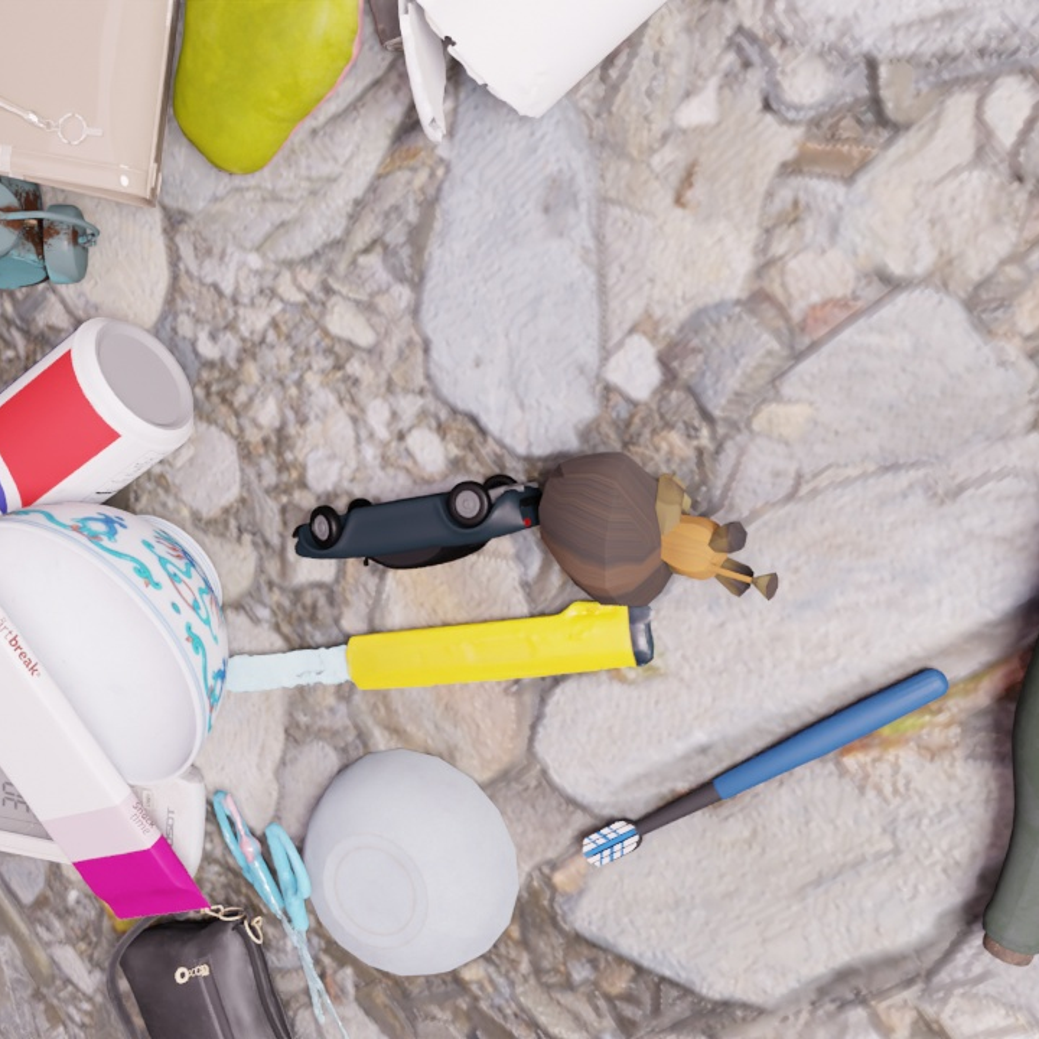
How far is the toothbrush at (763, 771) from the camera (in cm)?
53.4
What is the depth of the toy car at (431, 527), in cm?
56.7
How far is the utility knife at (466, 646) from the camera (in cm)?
59.3
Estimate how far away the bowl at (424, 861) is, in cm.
60.3
